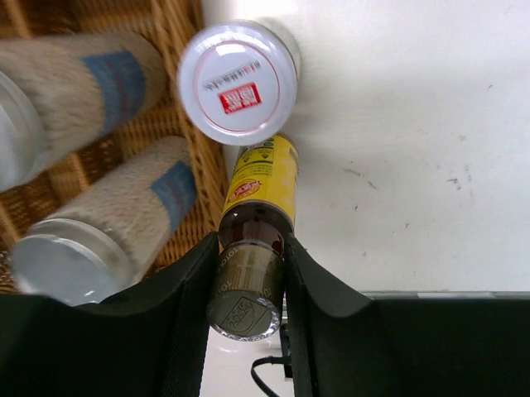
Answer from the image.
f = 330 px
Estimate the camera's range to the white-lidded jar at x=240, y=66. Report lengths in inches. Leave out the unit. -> 6.3
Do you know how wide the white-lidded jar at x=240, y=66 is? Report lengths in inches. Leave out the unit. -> 2.4
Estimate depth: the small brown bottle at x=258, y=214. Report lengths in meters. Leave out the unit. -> 0.150
